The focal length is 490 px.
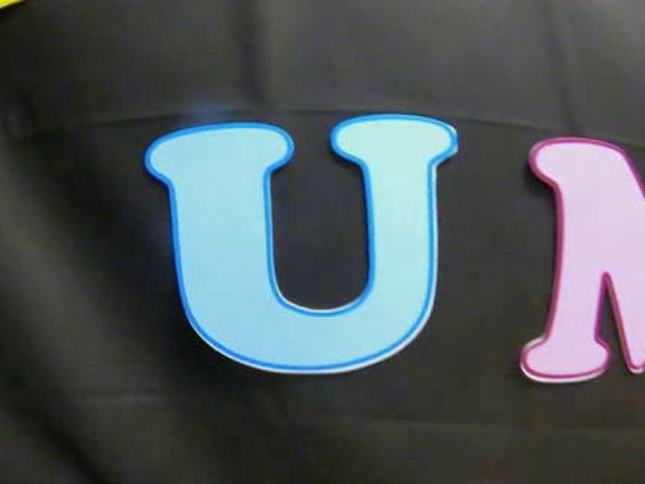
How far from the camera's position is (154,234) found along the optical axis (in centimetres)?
51.3

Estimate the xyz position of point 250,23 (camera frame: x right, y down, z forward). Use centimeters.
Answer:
(-6.6, -30.0, 51.0)

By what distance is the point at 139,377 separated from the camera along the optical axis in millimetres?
511

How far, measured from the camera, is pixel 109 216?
51.4 centimetres

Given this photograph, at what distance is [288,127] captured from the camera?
0.510 meters

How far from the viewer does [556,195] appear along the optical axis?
0.491 meters

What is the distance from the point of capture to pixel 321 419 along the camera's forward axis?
1.668ft

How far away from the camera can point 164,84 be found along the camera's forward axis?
0.513 m

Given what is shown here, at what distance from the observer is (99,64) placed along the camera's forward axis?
0.513m

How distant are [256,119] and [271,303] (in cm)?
23.0

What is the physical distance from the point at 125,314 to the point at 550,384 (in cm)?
51.1

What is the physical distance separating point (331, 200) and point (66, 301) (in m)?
0.341

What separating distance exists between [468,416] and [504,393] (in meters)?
0.051

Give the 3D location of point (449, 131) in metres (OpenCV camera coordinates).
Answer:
(0.141, -0.140, 0.501)

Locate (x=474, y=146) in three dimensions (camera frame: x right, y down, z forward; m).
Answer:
(0.169, -0.123, 0.500)

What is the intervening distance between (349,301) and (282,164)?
18.1 centimetres

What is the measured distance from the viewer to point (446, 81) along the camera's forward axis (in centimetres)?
50.0

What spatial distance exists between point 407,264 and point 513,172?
6.73 inches
